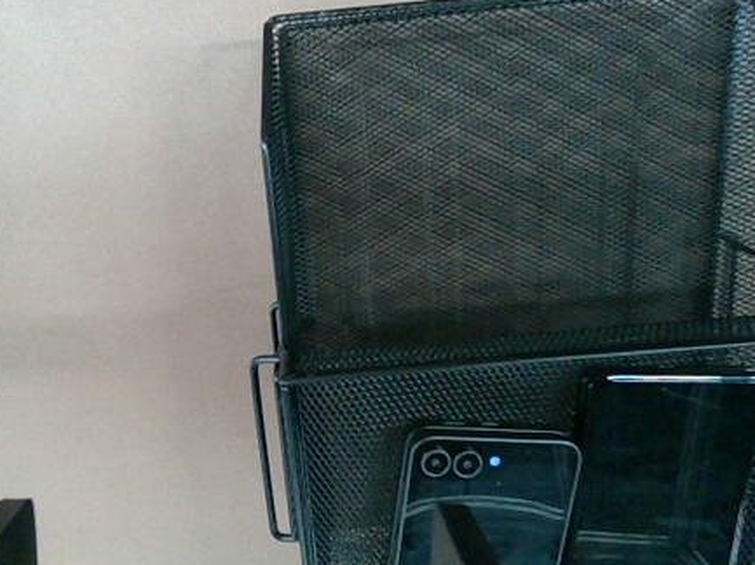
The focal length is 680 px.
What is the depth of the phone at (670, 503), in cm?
28.2
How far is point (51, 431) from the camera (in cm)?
44.0
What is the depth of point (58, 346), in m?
0.423
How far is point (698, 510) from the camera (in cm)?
28.1
